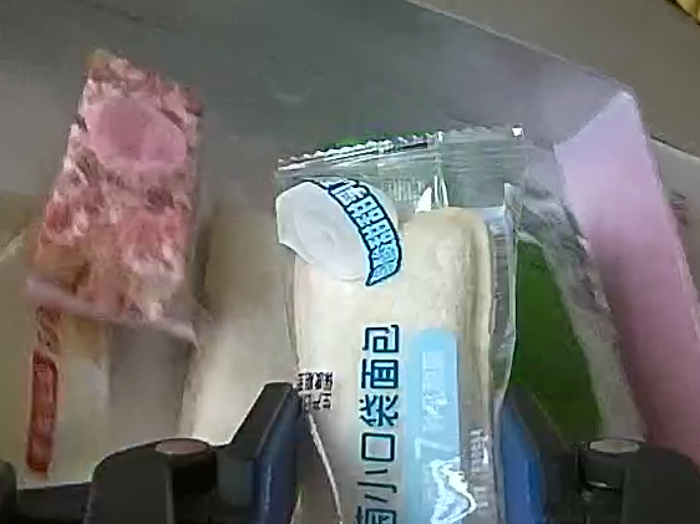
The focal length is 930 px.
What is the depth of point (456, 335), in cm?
14.4
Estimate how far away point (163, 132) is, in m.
0.224
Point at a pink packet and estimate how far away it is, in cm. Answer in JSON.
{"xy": [130, 204], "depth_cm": 20.7}
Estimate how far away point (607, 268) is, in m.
0.328
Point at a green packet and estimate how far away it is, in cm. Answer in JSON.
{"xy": [558, 342], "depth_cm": 21.8}
